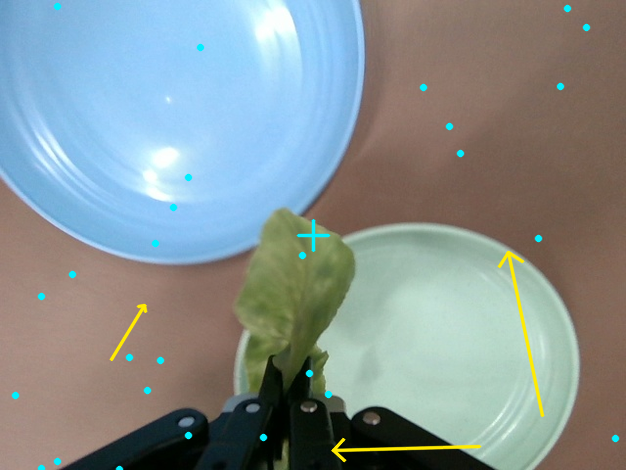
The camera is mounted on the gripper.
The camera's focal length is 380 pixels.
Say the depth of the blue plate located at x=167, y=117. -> 20.6 centimetres from the camera.
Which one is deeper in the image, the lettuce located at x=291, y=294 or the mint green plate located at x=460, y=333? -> The mint green plate is more distant.
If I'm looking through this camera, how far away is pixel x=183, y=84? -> Depth: 20.0 centimetres.
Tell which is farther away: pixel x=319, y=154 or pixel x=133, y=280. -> Pixel x=133, y=280 is further.
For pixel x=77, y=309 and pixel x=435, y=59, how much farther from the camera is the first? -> My estimate is 4.6 centimetres.
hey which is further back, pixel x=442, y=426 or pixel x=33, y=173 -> Pixel x=442, y=426, I'd say.
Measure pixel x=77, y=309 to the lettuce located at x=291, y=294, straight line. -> Around 17.2 centimetres, point to point.
